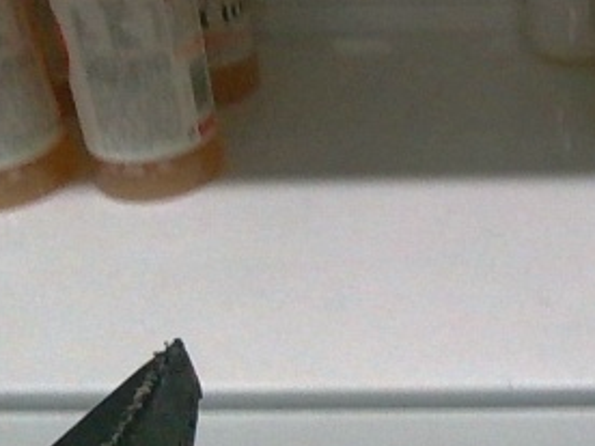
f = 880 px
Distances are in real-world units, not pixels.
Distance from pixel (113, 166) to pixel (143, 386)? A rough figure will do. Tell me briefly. The distance of pixel (143, 386) from pixel (113, 166) is about 343 millimetres.
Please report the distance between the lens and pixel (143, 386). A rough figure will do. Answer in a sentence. Seen from the camera, pixel (143, 386) lies at a depth of 93 millimetres.
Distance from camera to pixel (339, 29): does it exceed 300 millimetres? Yes
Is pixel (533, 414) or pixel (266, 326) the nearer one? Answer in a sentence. Comparing pixel (533, 414) with pixel (266, 326), the nearer to the camera is pixel (533, 414).
